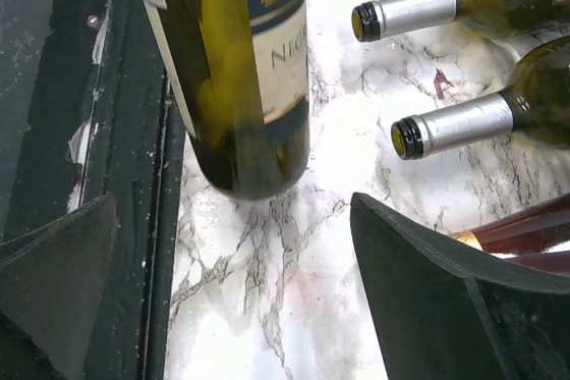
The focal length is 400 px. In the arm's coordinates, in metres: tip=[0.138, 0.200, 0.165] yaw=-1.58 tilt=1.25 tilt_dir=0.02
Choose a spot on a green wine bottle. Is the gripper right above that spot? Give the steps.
Green wine bottle: at (532, 106)
Spot straight below the gripper: (262, 257)
Error right in the image ≈ 0.175 m
Error up in the image ≈ 0.079 m
Image right, in the arm's axes = (cos(yaw), sin(yaw)) = (cos(-1.58), sin(-1.58)) = (-0.009, -1.000)
Image up, in the arm's axes = (-sin(yaw), cos(yaw)) = (1.000, -0.009)
Move = error right × image right + error up × image up = 0.175 × (-0.009, -1.000) + 0.079 × (1.000, -0.009) = (0.077, -0.176) m
Target = tip + move = (0.138, 0.200) + (0.077, -0.176) = (0.215, 0.024) m
Distance to move = √(0.077² + (-0.176)²) = 0.192 m
Lined up (within 0.02 m)? 0.192 ≥ 0.02, so no
